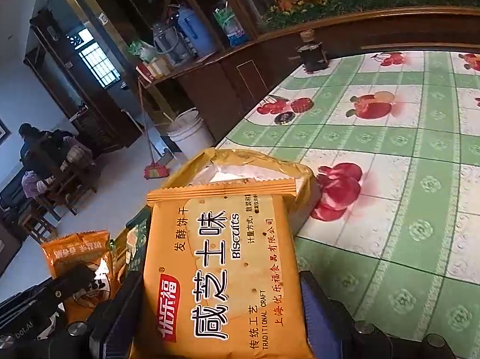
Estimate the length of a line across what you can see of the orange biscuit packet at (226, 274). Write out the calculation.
Physical size ~ 6.5 cm
Edge pixels: (143, 279), (297, 271)
Apparent size = sqrt((297 - 143)**2 + (279 - 271)**2) = 154 px
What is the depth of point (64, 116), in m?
4.176
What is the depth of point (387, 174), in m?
0.243
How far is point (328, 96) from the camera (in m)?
0.414
